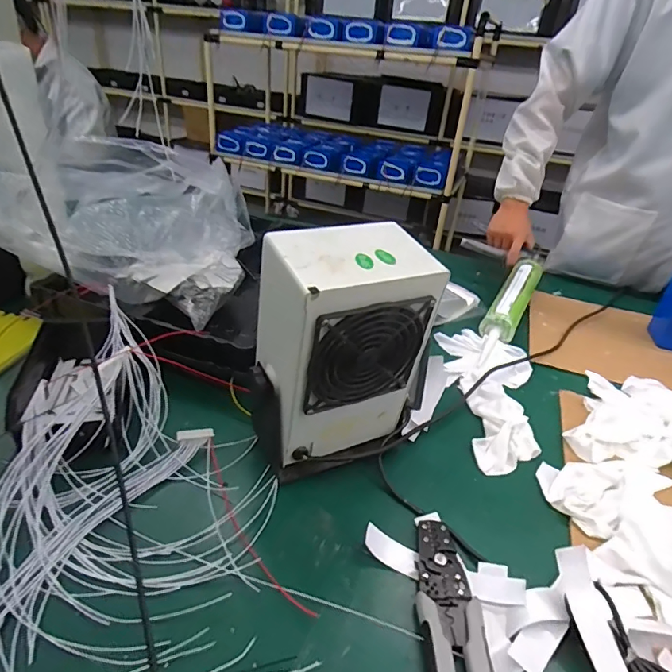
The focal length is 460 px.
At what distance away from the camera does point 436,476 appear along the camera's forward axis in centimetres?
50.6

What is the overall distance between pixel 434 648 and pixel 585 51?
0.98m

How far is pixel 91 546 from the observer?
0.40 meters

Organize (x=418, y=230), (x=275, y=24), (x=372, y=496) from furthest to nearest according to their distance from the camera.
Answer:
(x=418, y=230) > (x=275, y=24) > (x=372, y=496)

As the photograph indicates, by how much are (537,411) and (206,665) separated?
1.566 ft

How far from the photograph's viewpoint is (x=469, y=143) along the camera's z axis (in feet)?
7.10

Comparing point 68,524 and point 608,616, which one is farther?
point 68,524

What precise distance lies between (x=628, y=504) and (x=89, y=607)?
50.1cm

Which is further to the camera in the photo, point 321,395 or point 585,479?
point 585,479

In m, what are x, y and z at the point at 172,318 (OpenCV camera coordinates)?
(-0.228, -0.025, 0.647)

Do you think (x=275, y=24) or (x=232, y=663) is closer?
(x=232, y=663)

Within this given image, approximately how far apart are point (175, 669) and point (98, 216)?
49.0 cm

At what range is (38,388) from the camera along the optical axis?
0.48 m

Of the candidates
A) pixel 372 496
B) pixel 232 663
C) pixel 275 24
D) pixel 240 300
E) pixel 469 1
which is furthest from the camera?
pixel 469 1

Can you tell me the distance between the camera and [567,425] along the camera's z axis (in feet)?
1.96

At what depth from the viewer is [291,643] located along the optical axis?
0.36m

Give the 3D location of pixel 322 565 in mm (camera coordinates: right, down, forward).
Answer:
(-13, 206, 417)

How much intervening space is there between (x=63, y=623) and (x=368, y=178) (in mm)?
1877

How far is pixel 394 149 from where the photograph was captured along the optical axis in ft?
7.50

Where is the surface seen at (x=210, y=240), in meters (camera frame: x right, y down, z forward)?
(-0.179, -0.137, 0.663)

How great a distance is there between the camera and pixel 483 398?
24.35 inches

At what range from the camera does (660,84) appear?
0.80 m

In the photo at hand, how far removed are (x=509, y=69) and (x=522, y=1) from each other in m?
0.35
